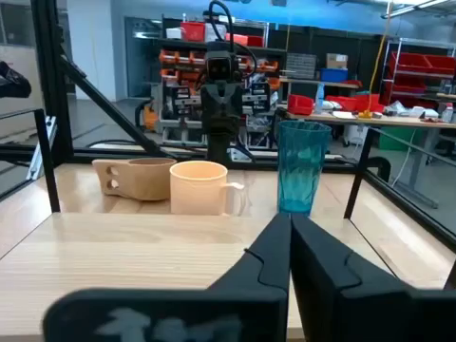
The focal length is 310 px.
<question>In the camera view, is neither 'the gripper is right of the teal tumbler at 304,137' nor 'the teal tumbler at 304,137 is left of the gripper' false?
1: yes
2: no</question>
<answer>2</answer>
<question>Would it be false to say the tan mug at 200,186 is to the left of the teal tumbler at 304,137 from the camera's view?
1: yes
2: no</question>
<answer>2</answer>
